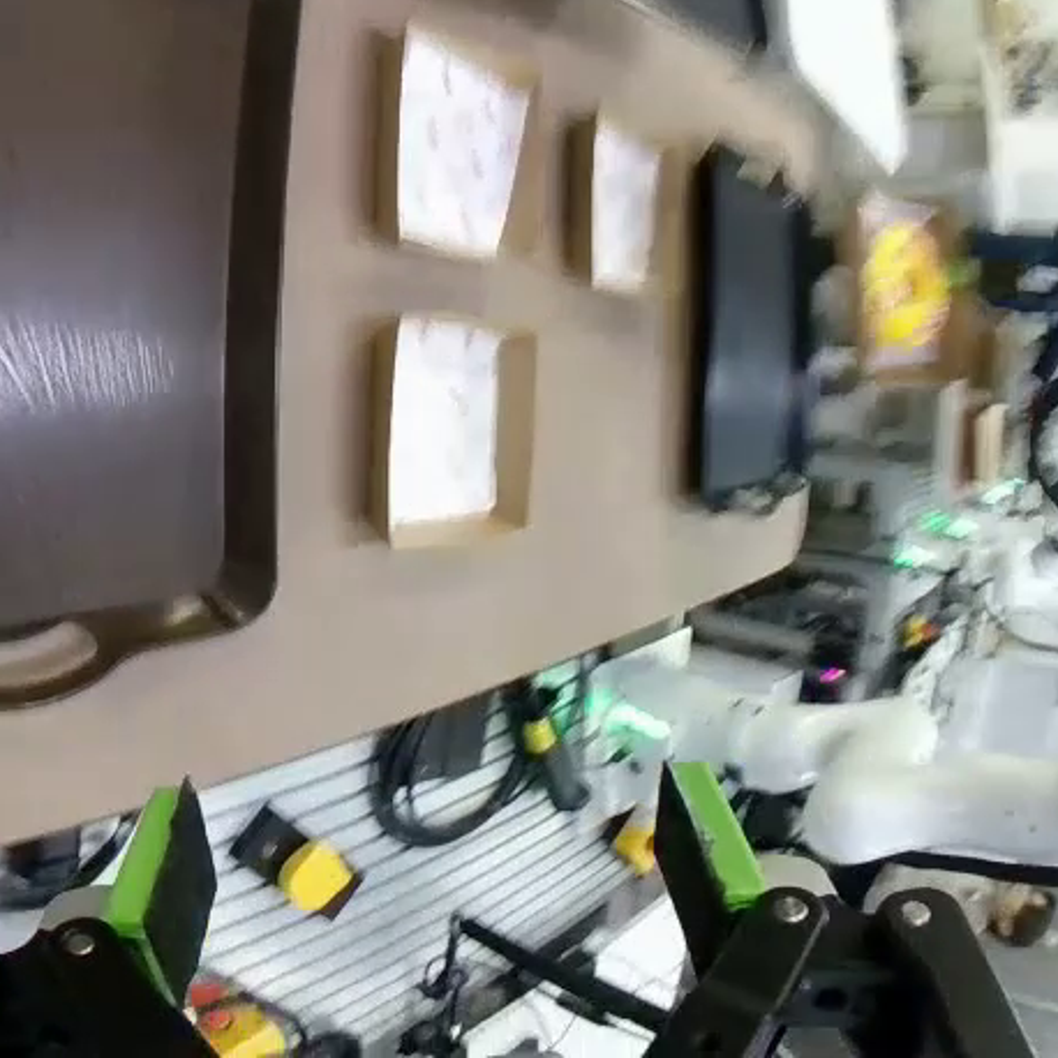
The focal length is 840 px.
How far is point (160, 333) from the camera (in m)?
0.400
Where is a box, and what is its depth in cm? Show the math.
Location: (451, 377)
Edge pixels: (453, 317), (453, 544)
Size in pixels = 544 - 317 = 227 px
Actual size ≈ 15.3 cm
Distance = focal length · actual size / size in pixels = 840 · 15.3 / 227 = 56.6 cm
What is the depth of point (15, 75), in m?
0.316
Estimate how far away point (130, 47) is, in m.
0.356
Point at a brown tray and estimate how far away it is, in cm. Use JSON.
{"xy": [10, 158], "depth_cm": 32.4}
